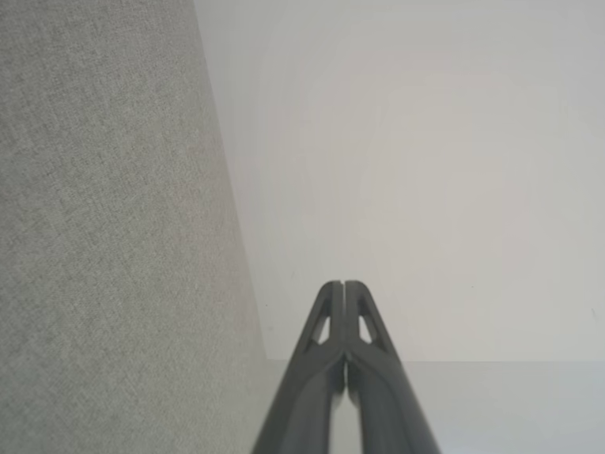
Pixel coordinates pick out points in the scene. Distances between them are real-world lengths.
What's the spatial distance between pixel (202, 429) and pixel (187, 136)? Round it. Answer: The actual distance between pixel (202, 429) and pixel (187, 136) is close to 23 cm.
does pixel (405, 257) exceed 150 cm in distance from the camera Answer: No
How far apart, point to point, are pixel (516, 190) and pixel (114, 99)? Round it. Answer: The actual distance between pixel (516, 190) and pixel (114, 99) is close to 52 cm.
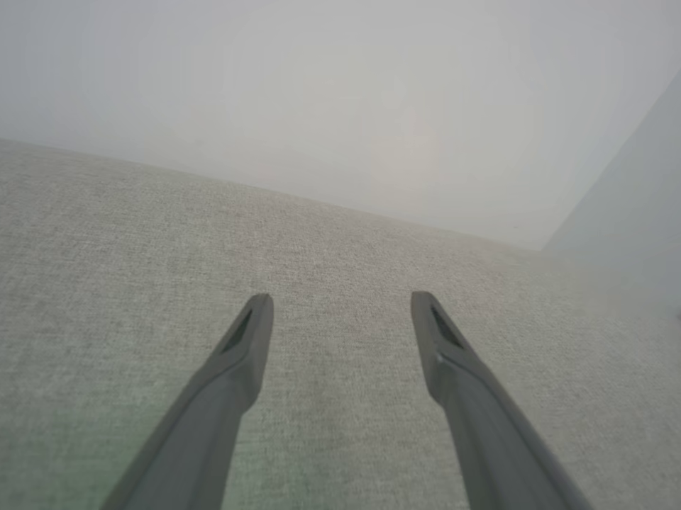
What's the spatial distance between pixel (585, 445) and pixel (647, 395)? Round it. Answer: The actual distance between pixel (585, 445) and pixel (647, 395) is close to 9 cm.
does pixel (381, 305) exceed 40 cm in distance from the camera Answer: No
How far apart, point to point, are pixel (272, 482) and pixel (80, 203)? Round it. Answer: The actual distance between pixel (272, 482) and pixel (80, 203) is close to 20 cm.
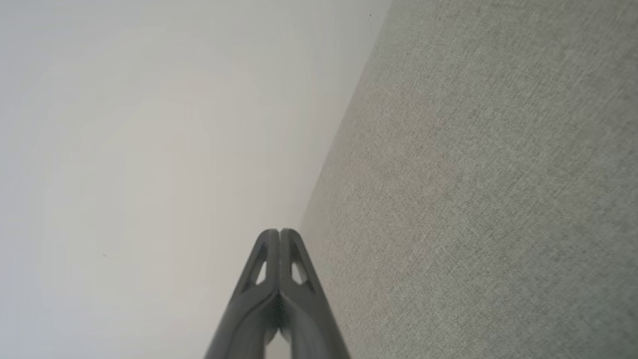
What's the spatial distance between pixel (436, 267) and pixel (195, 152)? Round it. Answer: The actual distance between pixel (436, 267) and pixel (195, 152) is close to 47 cm.
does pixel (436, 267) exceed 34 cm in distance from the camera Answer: No
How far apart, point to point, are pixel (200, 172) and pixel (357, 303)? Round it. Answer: The actual distance between pixel (200, 172) and pixel (357, 303) is close to 41 cm.
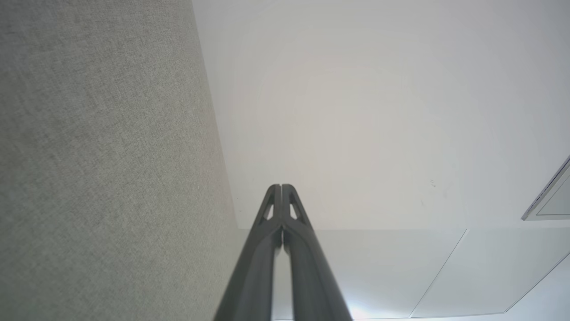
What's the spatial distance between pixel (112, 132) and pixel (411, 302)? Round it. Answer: The actual distance between pixel (112, 132) and pixel (411, 302) is close to 130 cm.
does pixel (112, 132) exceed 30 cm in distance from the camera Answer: No
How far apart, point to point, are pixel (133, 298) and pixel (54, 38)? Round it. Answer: The actual distance between pixel (133, 298) and pixel (54, 38) is close to 20 cm.
